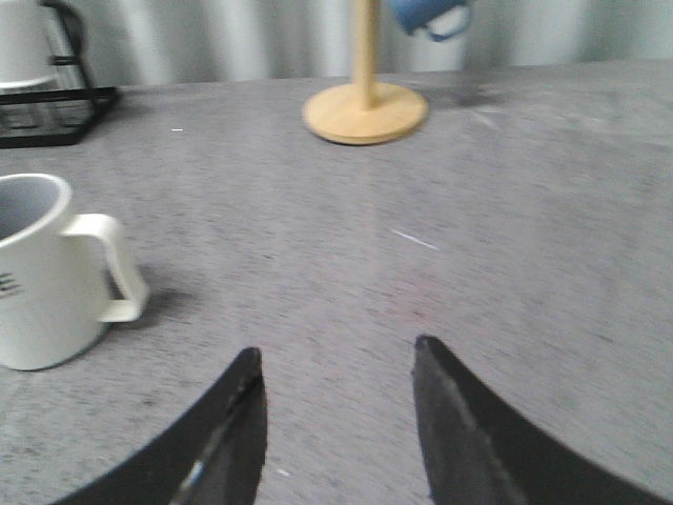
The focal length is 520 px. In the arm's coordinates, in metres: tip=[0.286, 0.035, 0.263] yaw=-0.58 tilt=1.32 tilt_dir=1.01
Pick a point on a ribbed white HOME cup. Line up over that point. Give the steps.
Ribbed white HOME cup: at (57, 307)
Where the gripper would land: below the picture
Error right in the picture ≈ -0.171 m
Error up in the picture ≈ 0.145 m
Picture right, in the arm's axes = (cos(yaw), sin(yaw)) = (cos(-0.58), sin(-0.58)) = (0.836, -0.548)
Picture up, in the arm's axes = (-sin(yaw), cos(yaw)) = (0.548, 0.836)
Move = error right × picture right + error up × picture up = -0.171 × (0.836, -0.548) + 0.145 × (0.548, 0.836) = (-0.063, 0.215) m
Target = tip + move = (0.286, 0.035) + (-0.063, 0.215) = (0.223, 0.250) m
Distance to move = √((-0.063)² + 0.215²) = 0.224 m
Lined up to begin with (within 0.02 m)? 0.224 ≥ 0.02, so no
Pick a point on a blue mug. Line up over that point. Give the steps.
Blue mug: at (414, 20)
Where the gripper would land: below the picture
Error right in the picture ≈ 0.064 m
Error up in the picture ≈ 0.396 m
Picture right, in the arm's axes = (cos(yaw), sin(yaw)) = (cos(-0.58), sin(-0.58)) = (0.836, -0.548)
Picture up, in the arm's axes = (-sin(yaw), cos(yaw)) = (0.548, 0.836)
Move = error right × picture right + error up × picture up = 0.064 × (0.836, -0.548) + 0.396 × (0.548, 0.836) = (0.271, 0.296) m
Target = tip + move = (0.286, 0.035) + (0.271, 0.296) = (0.557, 0.331) m
Distance to move = √(0.271² + 0.296²) = 0.401 m
Lined up to begin with (within 0.02 m)? 0.401 ≥ 0.02, so no
